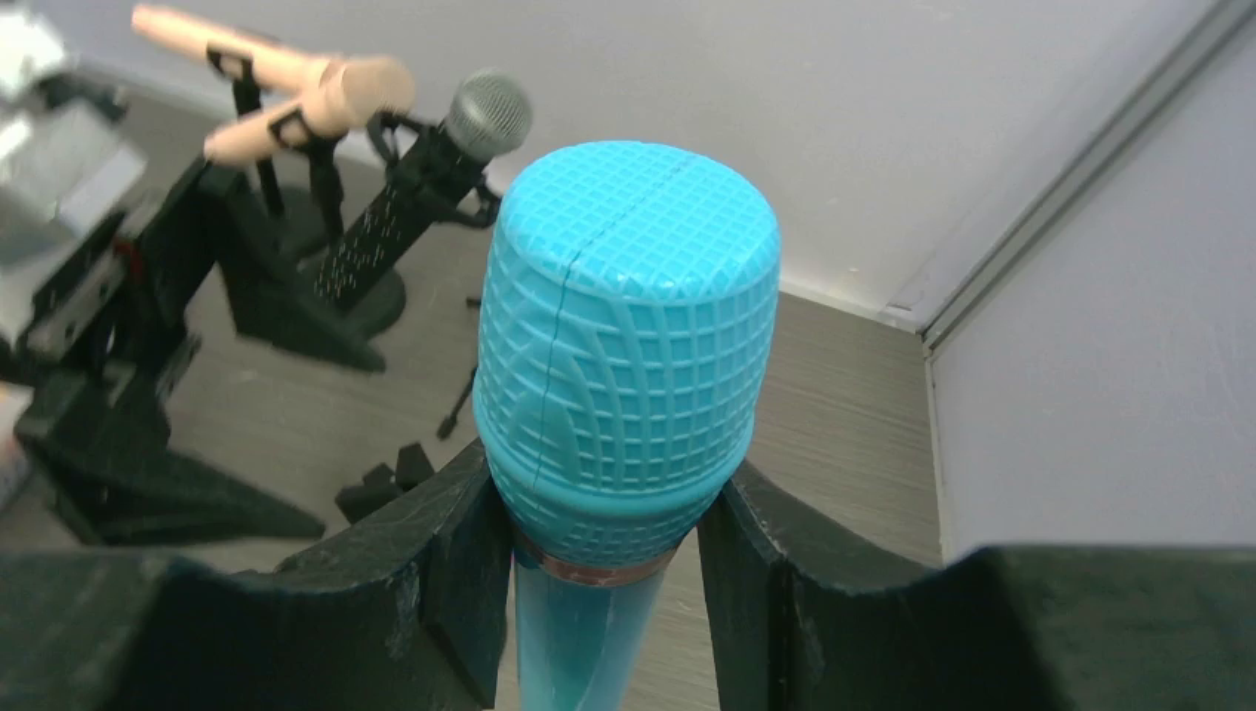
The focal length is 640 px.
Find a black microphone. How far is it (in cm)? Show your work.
Location: (433, 174)
Opposite edges: (376, 116), (438, 221)
Size in the image = sqrt((438 - 376)^2 + (221 - 116)^2) = 122 px
Actual size: about 7.9 cm
Distance = focal length * actual size / size in the image = 640 * 7.9 / 122 = 41.4 cm
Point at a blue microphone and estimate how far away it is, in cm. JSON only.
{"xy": [634, 258], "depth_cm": 8.0}
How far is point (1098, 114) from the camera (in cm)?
58.7
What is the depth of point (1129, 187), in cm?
55.7
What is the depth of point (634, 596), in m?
0.126
